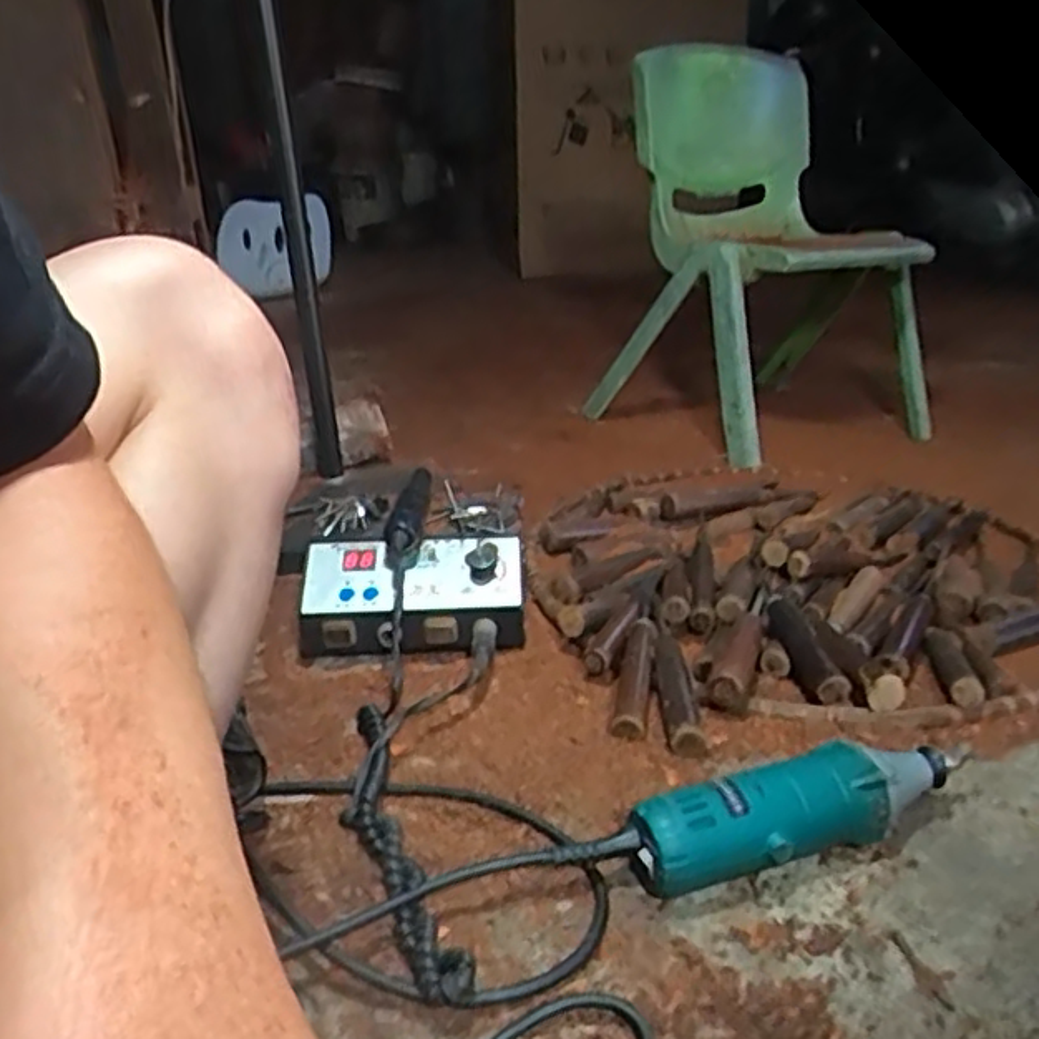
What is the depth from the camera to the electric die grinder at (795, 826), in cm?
53.0
